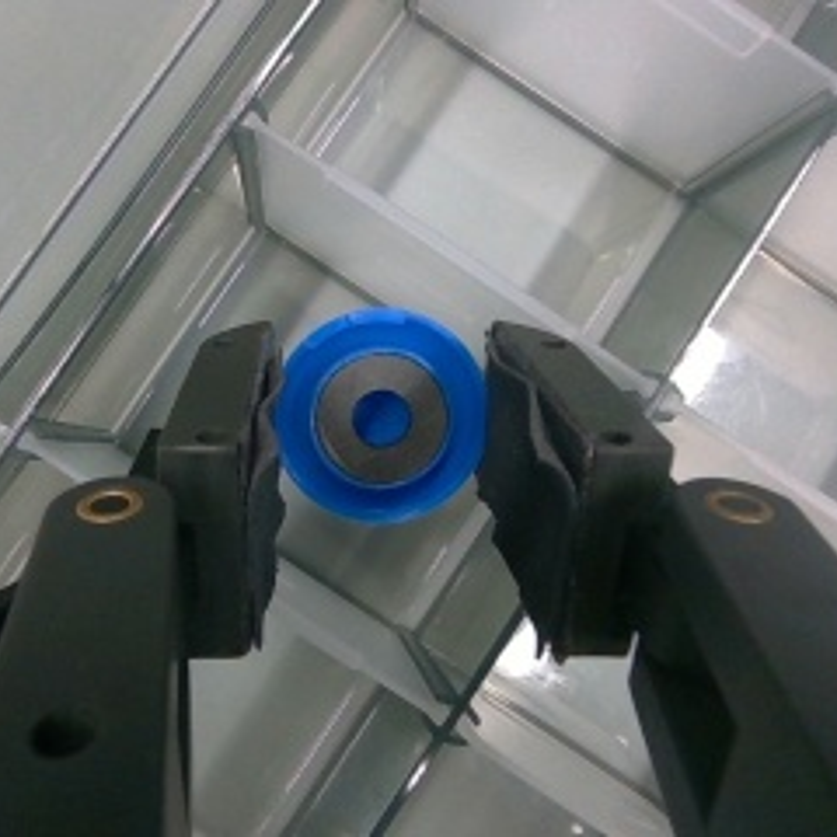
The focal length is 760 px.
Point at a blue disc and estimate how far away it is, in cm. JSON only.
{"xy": [378, 413], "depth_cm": 9.8}
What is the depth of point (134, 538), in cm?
6.9
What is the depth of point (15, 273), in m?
0.13
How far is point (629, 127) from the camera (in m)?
0.13
